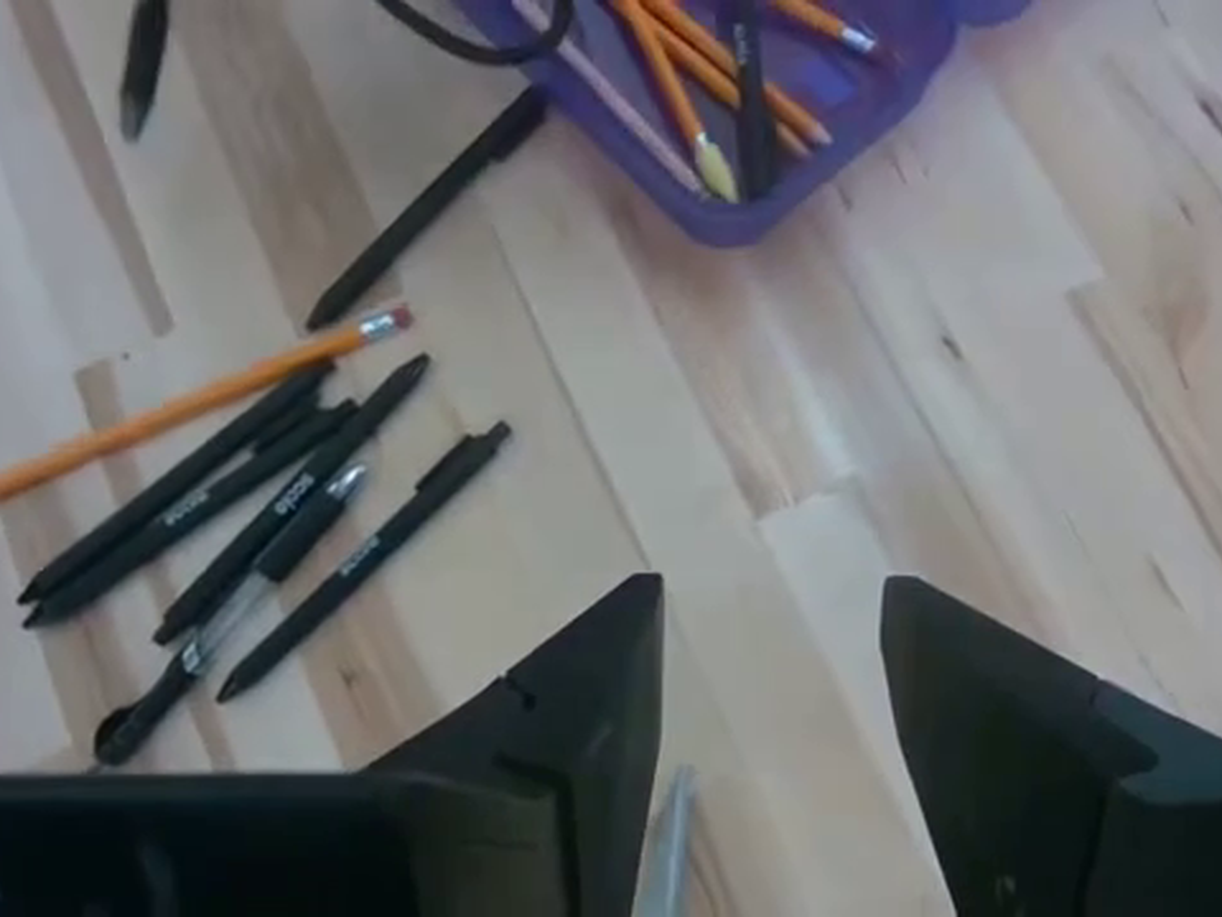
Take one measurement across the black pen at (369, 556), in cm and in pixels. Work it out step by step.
Physical span ≈ 14.6 cm
Edges: (224, 702), (503, 423)
Span in pixels = √((503 - 224)² + (702 - 423)²) = 395 px
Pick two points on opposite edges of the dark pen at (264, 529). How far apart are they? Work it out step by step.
Physical span ≈ 14.6 cm
Edges: (160, 644), (425, 355)
Span in pixels = √((425 - 160)² + (644 - 355)²) = 392 px
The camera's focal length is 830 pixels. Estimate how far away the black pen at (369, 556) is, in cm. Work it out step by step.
Depth = focal length × physical span / span in pixels = 830 × 14.6 / 395 = 30.7 cm
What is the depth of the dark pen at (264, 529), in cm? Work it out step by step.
Depth = focal length × physical span / span in pixels = 830 × 14.6 / 392 = 30.9 cm
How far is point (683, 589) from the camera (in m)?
0.315
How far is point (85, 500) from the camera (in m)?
0.321
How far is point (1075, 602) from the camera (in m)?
0.314
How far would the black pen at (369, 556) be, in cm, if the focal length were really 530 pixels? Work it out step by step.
Depth = focal length × physical span / span in pixels = 530 × 14.6 / 395 = 19.6 cm
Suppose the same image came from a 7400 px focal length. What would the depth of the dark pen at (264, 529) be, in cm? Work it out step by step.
Depth = focal length × physical span / span in pixels = 7400 × 14.6 / 392 = 275.6 cm
